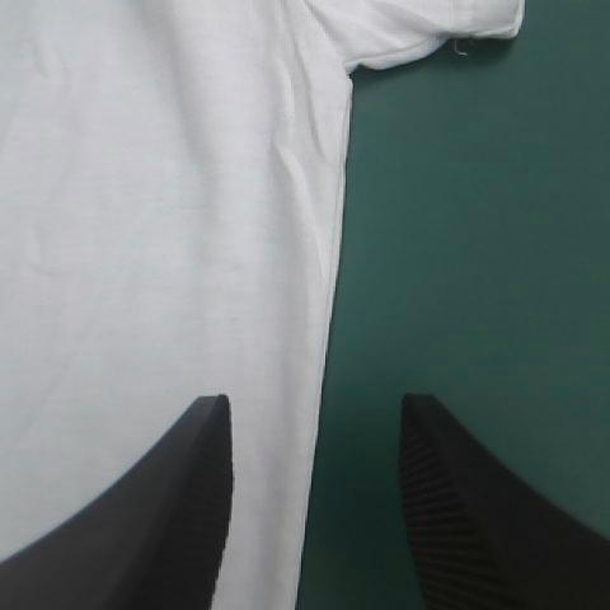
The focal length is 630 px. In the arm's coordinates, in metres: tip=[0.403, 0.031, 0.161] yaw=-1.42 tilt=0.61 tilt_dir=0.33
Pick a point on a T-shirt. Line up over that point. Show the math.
T-shirt: at (122, 165)
Spot straight below the gripper: (337, 436)
Gap right in the picture ~ -0.078 m
Gap up in the picture ~ 0.093 m
Picture right, in the arm's axes = (cos(yaw), sin(yaw)) = (cos(-1.42), sin(-1.42)) = (0.150, -0.989)
Picture up, in the arm's axes = (-sin(yaw), cos(yaw)) = (0.989, 0.150)
Move = gap right * picture right + gap up * picture up = -0.078 * (0.150, -0.989) + 0.093 * (0.989, 0.150) = (0.080, 0.091) m
Target = tip + move = (0.403, 0.031) + (0.080, 0.091) = (0.483, 0.122) m
Distance to move = sqrt(0.080**2 + 0.091**2) = 0.121 m
Already lined up (within 0.02 m)? 0.121 >= 0.02, so no
